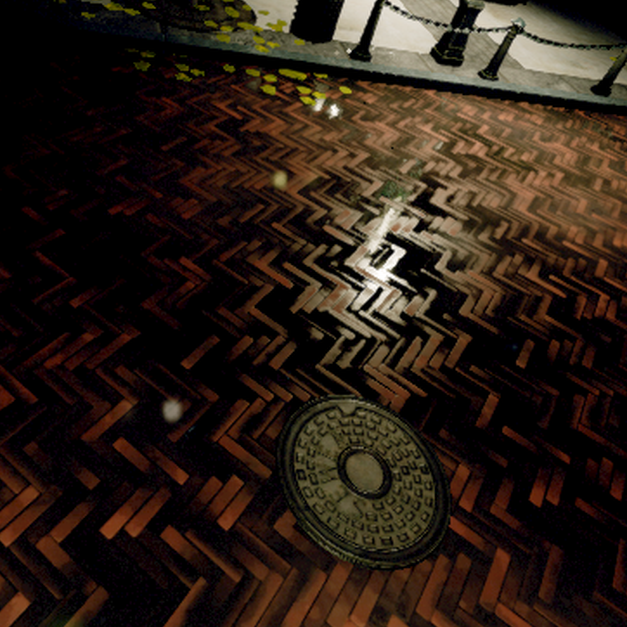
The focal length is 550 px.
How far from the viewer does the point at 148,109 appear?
5388mm

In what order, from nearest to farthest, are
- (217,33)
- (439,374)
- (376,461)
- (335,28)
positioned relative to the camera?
(376,461)
(439,374)
(217,33)
(335,28)

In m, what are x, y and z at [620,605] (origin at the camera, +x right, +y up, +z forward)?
(1.62, -1.56, 3.37)

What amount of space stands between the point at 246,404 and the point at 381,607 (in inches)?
49.8

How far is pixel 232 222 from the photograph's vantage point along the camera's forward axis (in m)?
4.58

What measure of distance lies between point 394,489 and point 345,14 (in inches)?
305

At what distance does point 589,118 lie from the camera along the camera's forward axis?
8546 mm

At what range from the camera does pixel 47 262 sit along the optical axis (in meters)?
3.67

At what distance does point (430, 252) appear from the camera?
5112 mm

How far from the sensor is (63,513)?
8.75ft

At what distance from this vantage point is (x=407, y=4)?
984 cm

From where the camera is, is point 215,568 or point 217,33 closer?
point 215,568

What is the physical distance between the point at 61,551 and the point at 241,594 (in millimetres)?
883

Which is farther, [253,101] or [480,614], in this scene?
[253,101]

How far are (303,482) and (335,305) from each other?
148 centimetres

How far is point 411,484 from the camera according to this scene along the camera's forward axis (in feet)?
11.3

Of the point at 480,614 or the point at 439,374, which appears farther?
the point at 439,374

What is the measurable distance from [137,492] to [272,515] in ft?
2.39

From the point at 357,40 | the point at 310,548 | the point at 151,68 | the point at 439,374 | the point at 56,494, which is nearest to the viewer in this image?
the point at 56,494

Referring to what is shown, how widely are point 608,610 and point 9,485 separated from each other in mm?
3220

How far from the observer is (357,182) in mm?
5564

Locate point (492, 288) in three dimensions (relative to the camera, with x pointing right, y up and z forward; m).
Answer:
(1.49, 0.23, 5.01)

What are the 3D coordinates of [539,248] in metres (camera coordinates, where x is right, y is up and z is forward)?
(2.12, 0.65, 5.67)
